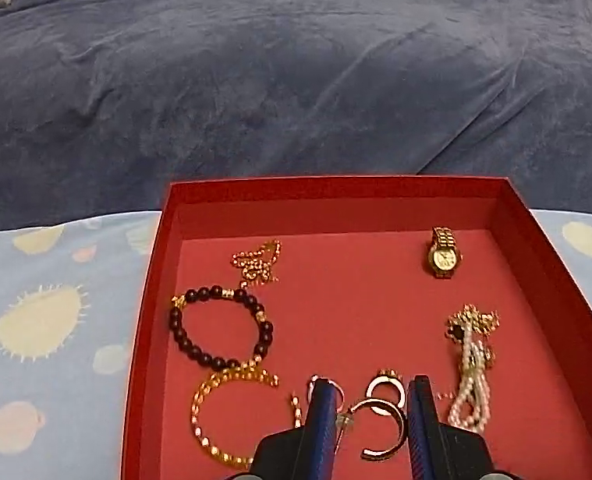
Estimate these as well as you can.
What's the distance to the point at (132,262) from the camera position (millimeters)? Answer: 324 mm
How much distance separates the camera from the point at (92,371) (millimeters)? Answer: 256 mm
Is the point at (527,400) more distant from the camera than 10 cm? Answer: yes
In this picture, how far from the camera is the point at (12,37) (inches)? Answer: 28.4 in
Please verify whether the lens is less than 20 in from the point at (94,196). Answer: no
